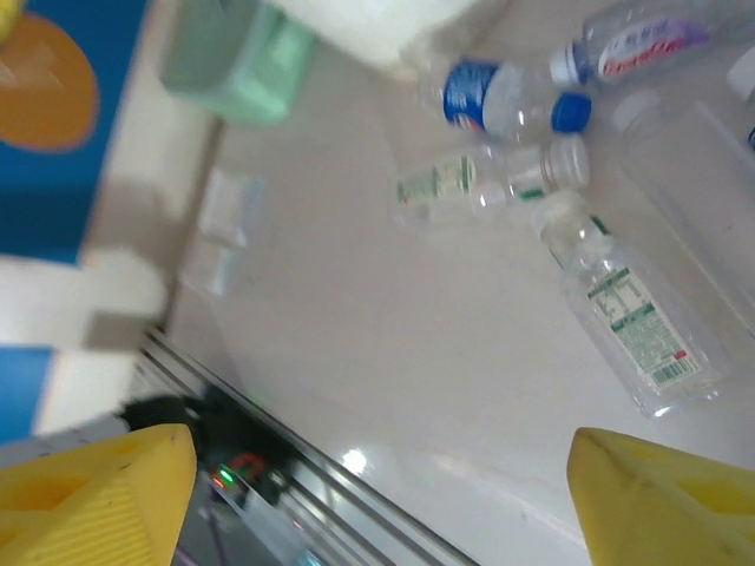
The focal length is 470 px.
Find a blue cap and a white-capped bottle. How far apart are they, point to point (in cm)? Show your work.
Blue cap: pixel (572, 109), depth ≈ 34.6 cm
White-capped bottle: pixel (664, 354), depth ≈ 26.1 cm
Gap in the image plane ≈ 17.2 cm
Depth gap = 34.6 − 26.1 = 8.5 cm
Total distance = √(gap in the image plane² + depth gap²) = √(17.2² + 8.5²) = 19.2 cm
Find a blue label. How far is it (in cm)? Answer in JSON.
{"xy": [467, 83], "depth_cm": 37.9}
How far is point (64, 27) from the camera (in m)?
0.595
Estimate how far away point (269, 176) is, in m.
0.630
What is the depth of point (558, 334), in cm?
35.8
